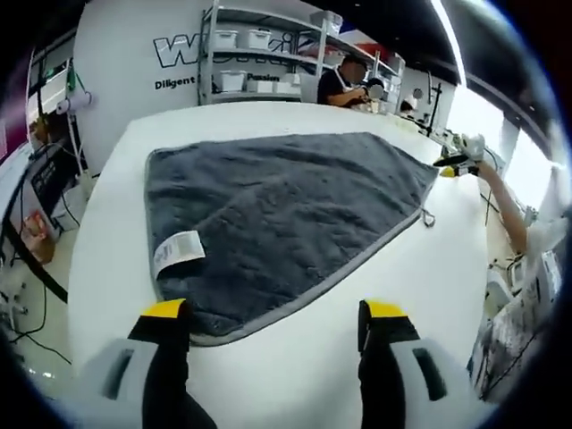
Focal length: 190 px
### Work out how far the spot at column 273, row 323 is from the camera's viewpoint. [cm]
12.3 cm

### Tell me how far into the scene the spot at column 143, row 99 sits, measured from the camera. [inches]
60.4 in

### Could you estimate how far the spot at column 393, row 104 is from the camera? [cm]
371.1 cm

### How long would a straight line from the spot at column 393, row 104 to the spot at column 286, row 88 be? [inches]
143.3 in

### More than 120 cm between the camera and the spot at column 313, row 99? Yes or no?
yes

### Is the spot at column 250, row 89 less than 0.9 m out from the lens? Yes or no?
no

